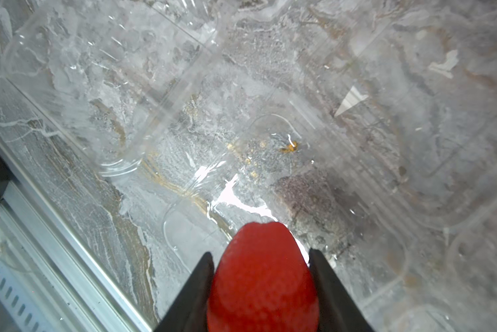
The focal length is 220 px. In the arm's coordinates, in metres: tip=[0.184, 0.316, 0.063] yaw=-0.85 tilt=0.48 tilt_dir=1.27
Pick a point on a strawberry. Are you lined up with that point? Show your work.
Strawberry: pixel (261, 301)
Spot straight below the gripper: (265, 264)
Offset right in the image ≈ 0.005 m
Offset up in the image ≈ 0.006 m (measured in the arm's xy plane; from this camera angle, the point appears below the landing spot)
Image right, in the arm's axes = (cos(yaw), sin(yaw)) = (cos(-0.85), sin(-0.85)) = (0.660, -0.751)
Image up, in the arm's axes = (-sin(yaw), cos(yaw)) = (0.751, 0.660)
Move = offset right · image right + offset up · image up = 0.005 · (0.660, -0.751) + 0.006 · (0.751, 0.660) = (0.008, 0.000) m
Target = tip + move = (0.184, 0.316) + (0.008, 0.000) = (0.192, 0.316) m
Distance to move = √(0.008² + 0.000²) = 0.008 m
Lined up (within 0.02 m)? 0.008 < 0.02, so yes
